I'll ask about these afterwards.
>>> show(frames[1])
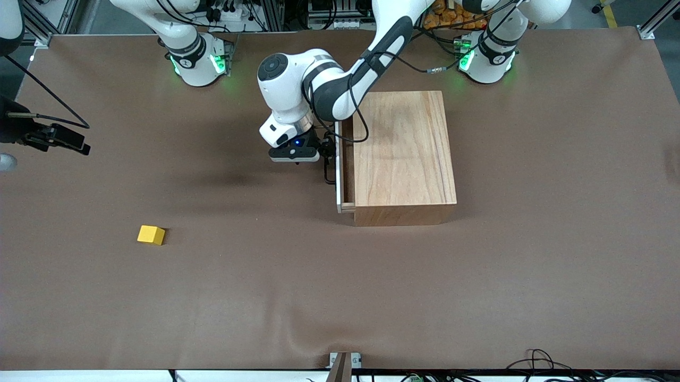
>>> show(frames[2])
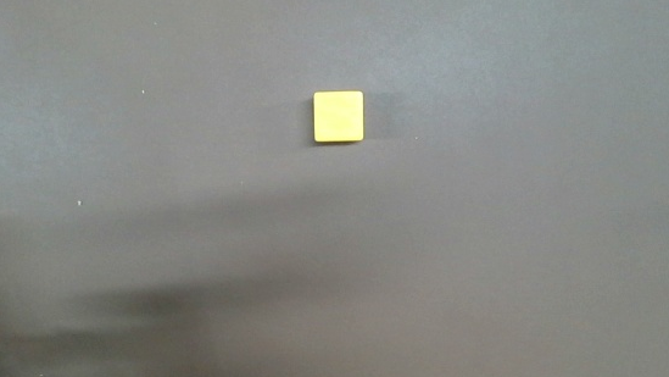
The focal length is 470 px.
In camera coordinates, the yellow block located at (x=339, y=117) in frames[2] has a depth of 484 mm.
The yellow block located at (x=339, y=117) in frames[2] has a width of 54 mm.
